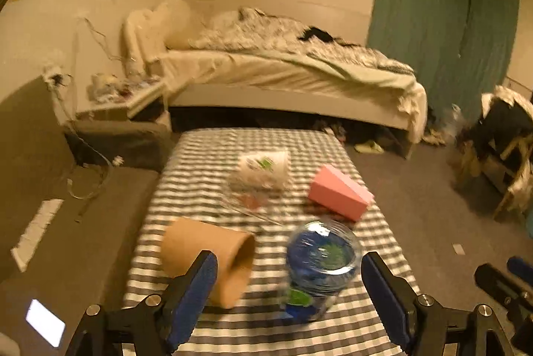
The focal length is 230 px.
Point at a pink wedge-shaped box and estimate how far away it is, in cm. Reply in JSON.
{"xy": [333, 188], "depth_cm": 34.7}
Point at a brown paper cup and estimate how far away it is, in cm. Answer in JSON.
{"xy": [186, 237], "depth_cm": 21.6}
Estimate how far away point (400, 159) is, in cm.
166.7
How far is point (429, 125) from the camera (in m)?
2.462
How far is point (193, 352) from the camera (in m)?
0.187
